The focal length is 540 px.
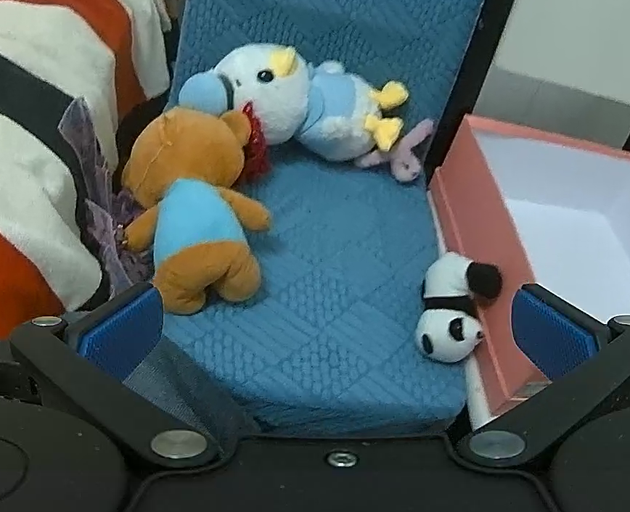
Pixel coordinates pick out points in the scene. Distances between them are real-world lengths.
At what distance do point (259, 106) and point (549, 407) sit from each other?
1.922 feet

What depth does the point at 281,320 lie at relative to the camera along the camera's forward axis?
0.54m

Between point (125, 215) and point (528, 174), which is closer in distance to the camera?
point (125, 215)

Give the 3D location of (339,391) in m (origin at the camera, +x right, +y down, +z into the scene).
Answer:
(0.022, 0.129, 0.505)

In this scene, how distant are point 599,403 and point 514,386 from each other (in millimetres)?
427

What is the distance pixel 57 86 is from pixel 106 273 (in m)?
0.19

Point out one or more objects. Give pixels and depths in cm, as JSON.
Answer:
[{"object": "blue padded seat", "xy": [344, 280], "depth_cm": 59.7}, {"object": "small pink toy", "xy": [406, 153], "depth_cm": 70.4}]

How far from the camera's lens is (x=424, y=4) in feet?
2.01

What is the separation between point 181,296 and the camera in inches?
19.34

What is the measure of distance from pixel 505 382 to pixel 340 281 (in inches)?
8.25

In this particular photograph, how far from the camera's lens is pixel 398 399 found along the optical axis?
1.682ft

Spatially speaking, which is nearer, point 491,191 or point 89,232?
point 89,232

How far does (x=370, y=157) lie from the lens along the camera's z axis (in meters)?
0.71

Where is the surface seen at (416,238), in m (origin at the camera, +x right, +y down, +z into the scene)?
(0.124, -0.020, 0.664)

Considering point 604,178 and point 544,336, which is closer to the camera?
point 544,336

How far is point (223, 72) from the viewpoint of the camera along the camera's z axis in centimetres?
61.6

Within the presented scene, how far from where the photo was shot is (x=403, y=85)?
0.69 metres

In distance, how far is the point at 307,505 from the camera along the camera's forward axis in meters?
0.06
